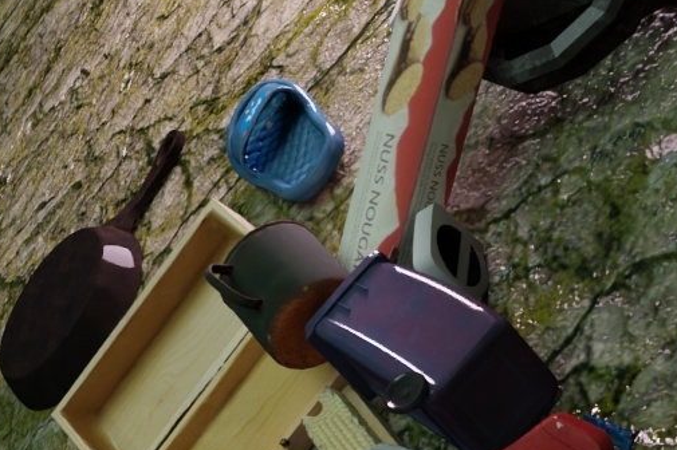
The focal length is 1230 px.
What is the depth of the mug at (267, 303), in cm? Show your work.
Edges: (230, 250), (325, 361)
Real size across the view ≈ 10.7 cm
Size in the image = √((325 − 230)² + (361 − 250)²) = 146 px
Distance = focal length × real size / size in the image = 1230 × 10.7 / 146 = 90.1 cm
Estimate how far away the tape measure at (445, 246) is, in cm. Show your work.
Edges: (411, 231), (488, 268)
Real size across the view ≈ 6.0 cm
Size in the image = √((488 − 411)² + (268 − 231)²) = 85 px
Distance = focal length × real size / size in the image = 1230 × 6.0 / 85 = 86.8 cm
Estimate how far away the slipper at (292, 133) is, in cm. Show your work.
Edges: (232, 113), (338, 166)
Real size across the view ≈ 11.2 cm
Size in the image = √((338 − 232)² + (166 − 113)²) = 119 px
Distance = focal length × real size / size in the image = 1230 × 11.2 / 119 = 115.8 cm
